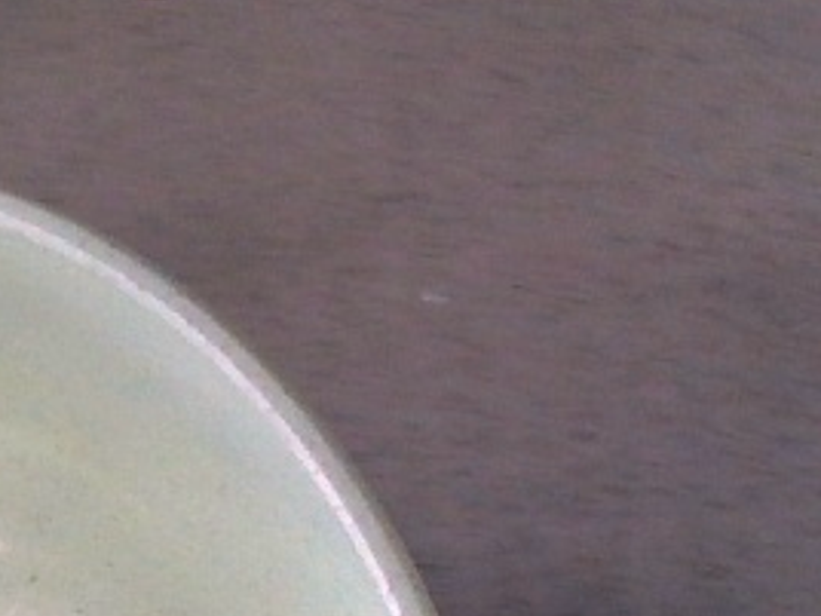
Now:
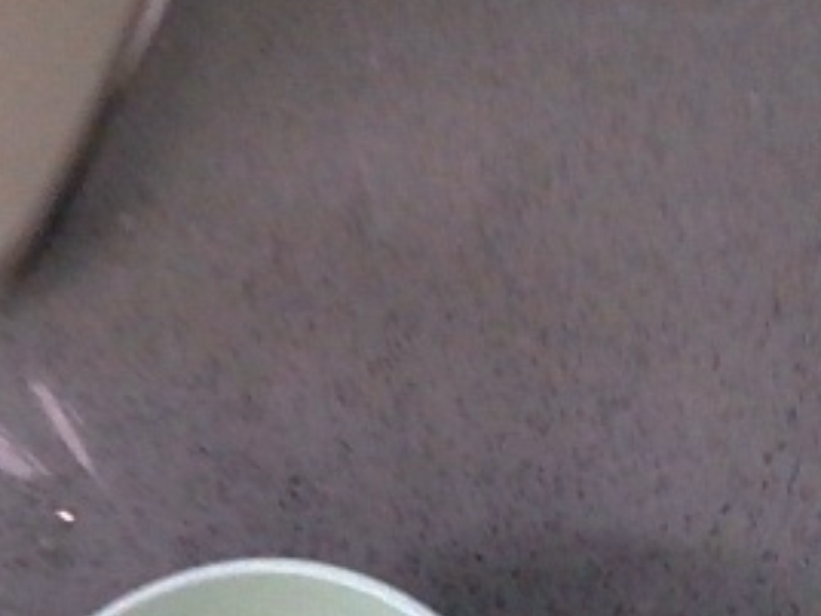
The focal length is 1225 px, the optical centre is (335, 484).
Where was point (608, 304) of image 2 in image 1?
[164, 258]
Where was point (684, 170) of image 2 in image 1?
[237, 117]
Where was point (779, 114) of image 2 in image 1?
[323, 54]
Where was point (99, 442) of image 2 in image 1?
out of view
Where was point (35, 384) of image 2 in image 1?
out of view
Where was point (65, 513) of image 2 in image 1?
out of view
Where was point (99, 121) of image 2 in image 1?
out of view
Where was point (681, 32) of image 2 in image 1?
out of view
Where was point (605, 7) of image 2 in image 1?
out of view
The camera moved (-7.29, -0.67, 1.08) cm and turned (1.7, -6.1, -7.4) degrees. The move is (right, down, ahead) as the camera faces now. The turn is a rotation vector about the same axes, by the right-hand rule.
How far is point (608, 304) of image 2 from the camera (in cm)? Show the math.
Match in image 1: (164, 258)
Lens distortion: small
Corrected for the turn = (164, 258) rotated by (-1.7, 6.1, 7.4) degrees = (323, 285)
Shift in x = 323 - 608 = -285 px
Pixels from centre = 323 - 335 = -12 px
Depth = (focal length * move right - pixels from centre * move ahead) / shift = (1225 * (-7.29) - (-12) * 1.08) / (-285) = (-8930.25 - (-12.96)) / (-285) = -8917.29 / (-285) = 31.3 cm
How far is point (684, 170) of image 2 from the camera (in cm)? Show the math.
Match in image 1: (237, 117)
Lens distortion: small
Corrected for the turn = (237, 117) rotated by (-1.7, 6.1, 7.4) degrees = (413, 155)
Shift in x = 413 - 684 = -271 px
Pixels from centre = 413 - 335 = 78 px
Depth = (focal length * move right - pixels from centre * move ahead) / shift = (1225 * (-7.29) - 78 * 1.08) / (-271) = (-8930.25 - 84.24) / (-271) = -9014.49 / (-271) = 33.3 cm
